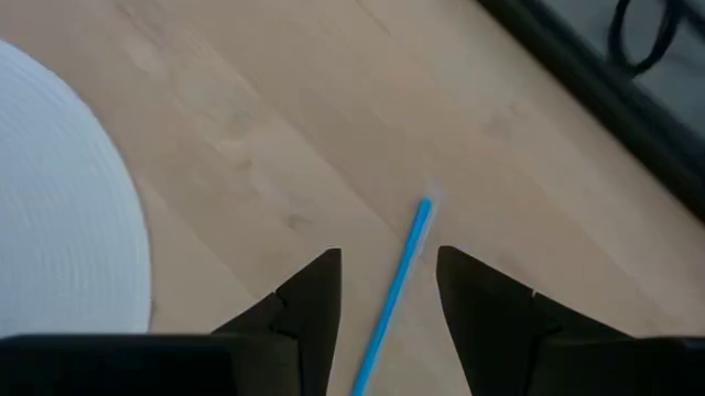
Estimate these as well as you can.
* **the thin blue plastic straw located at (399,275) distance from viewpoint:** 9 in.
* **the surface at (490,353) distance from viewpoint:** 3 in.
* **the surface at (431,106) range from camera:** 9 in.
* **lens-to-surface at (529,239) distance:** 9 in.
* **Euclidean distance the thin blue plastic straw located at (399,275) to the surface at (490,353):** 6 in.
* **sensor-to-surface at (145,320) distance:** 9 in.
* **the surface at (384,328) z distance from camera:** 9 in.
